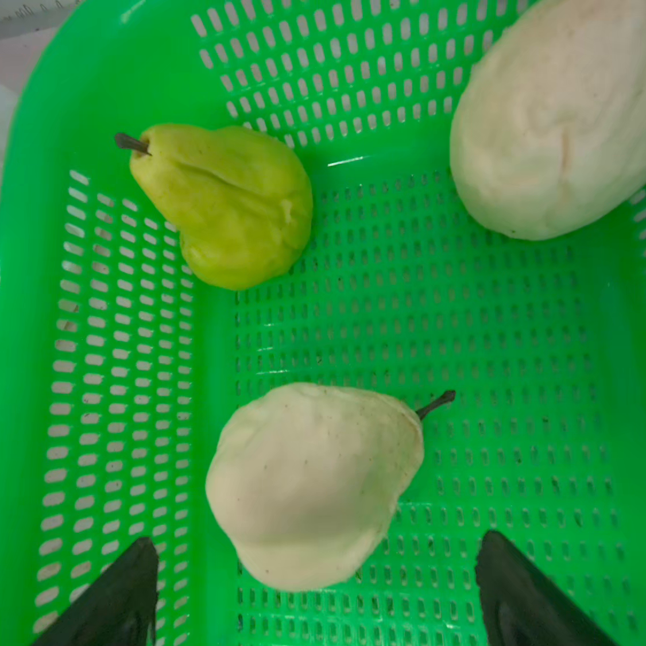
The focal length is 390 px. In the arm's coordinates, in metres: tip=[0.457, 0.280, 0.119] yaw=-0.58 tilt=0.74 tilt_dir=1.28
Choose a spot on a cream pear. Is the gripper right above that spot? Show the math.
Cream pear: at (310, 483)
Where the gripper would land: (337, 531)
Offset right in the picture ~ -0.007 m
Offset up in the picture ~ 0.014 m
Picture right, in the arm's axes = (cos(yaw), sin(yaw)) = (cos(-0.58), sin(-0.58)) = (0.836, -0.548)
Picture up, in the arm's axes = (-sin(yaw), cos(yaw)) = (0.548, 0.836)
Move = offset right * picture right + offset up * picture up = -0.007 * (0.836, -0.548) + 0.014 * (0.548, 0.836) = (0.002, 0.016) m
New position = tip + move = (0.457, 0.280) + (0.002, 0.016) = (0.459, 0.296) m
Length of the move = sqrt(0.002**2 + 0.016**2) = 0.016 m
Lined up (within 0.02 m)? 0.016 < 0.02, so yes
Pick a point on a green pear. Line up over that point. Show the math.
Green pear: at (227, 202)
Where the gripper would land: (337, 531)
Offset right in the picture ~ -0.043 m
Offset up in the picture ~ 0.112 m
Picture right, in the arm's axes = (cos(yaw), sin(yaw)) = (cos(-0.58), sin(-0.58)) = (0.836, -0.548)
Picture up, in the arm's axes = (-sin(yaw), cos(yaw)) = (0.548, 0.836)
Move = offset right * picture right + offset up * picture up = -0.043 * (0.836, -0.548) + 0.112 * (0.548, 0.836) = (0.025, 0.117) m
New position = tip + move = (0.457, 0.280) + (0.025, 0.117) = (0.482, 0.397) m
Length of the move = sqrt(0.025**2 + 0.117**2) = 0.120 m
Already lined up (within 0.02 m)? 0.120 >= 0.02, so no
